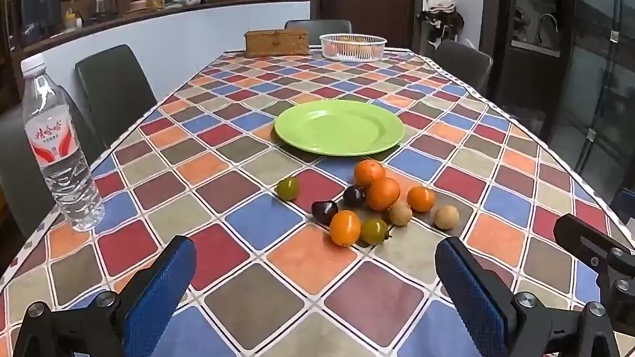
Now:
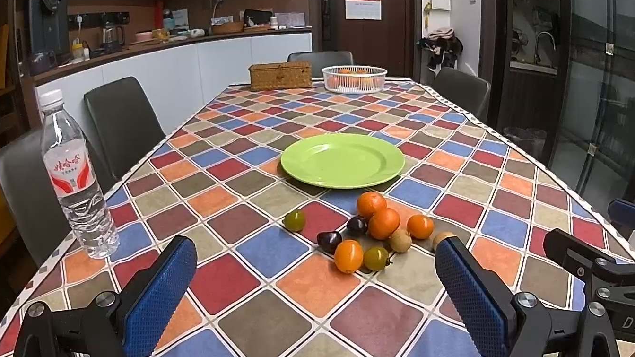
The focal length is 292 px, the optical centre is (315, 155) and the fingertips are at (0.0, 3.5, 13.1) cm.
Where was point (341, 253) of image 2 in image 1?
[337, 224]
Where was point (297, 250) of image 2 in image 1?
[290, 220]
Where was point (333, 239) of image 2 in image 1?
[329, 209]
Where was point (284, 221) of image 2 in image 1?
[277, 189]
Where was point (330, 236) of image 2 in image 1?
[326, 206]
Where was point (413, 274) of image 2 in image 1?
[413, 250]
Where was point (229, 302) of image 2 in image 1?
[216, 276]
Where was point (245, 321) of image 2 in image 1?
[233, 298]
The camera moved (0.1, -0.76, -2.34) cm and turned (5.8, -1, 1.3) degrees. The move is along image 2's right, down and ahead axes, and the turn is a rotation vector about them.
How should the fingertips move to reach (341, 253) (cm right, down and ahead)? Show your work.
Match in image 1: (337, 224)
Lens distortion: small
Without the rotation = (337, 224) rotated by (-5.8, 1, -1.3) degrees = (345, 256)
Parallax in x = 345 - 341 = 4 px, too small to triangulate
Depth ≈ 29.4 cm
Right of the camera ≈ 2.7 cm
Down from the camera ≈ 10.2 cm
From the fingertips = (right, down, depth) - fingertips = (2.7, 10.2, 29.4) - (0.0, 3.5, 13.1) = (2.7, 6.7, 16.3) cm
Between the fingers? no
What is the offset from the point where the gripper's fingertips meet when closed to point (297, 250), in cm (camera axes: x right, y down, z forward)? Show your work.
Match in image 1: (290, 220)
Lens distortion: small
Without the rotation = (290, 220) rotated by (-5.8, 1, -1.3) degrees = (296, 252)
Parallax in y = 252 - 250 = 2 px, too small to triangulate
Depth ≈ 33.2 cm
Right of the camera ≈ -2.2 cm
Down from the camera ≈ 11.2 cm
From the fingertips = (right, down, depth) - fingertips = (-2.2, 11.2, 33.2) - (0.0, 3.5, 13.1) = (-2.2, 7.7, 20.1) cm
Between the fingers? no
